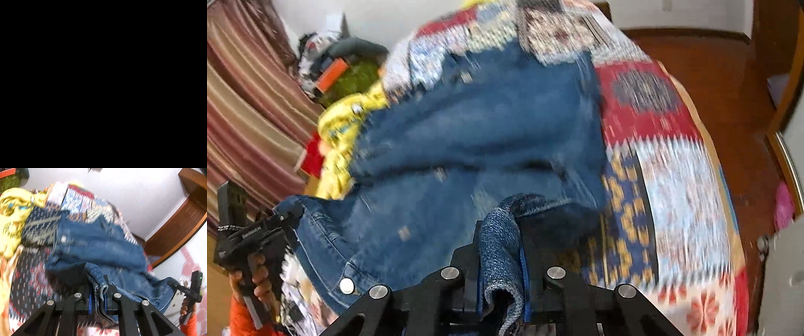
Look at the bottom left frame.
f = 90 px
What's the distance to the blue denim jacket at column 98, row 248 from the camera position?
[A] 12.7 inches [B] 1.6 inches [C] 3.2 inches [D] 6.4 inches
A
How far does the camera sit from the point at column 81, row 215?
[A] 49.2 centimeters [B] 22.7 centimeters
A
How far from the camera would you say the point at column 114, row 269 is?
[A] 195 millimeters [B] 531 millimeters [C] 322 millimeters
C
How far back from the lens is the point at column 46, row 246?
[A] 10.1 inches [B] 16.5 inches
A
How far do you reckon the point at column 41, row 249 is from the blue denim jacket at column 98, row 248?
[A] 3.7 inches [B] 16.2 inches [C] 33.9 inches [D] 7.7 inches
D
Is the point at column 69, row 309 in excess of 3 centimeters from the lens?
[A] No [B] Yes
B
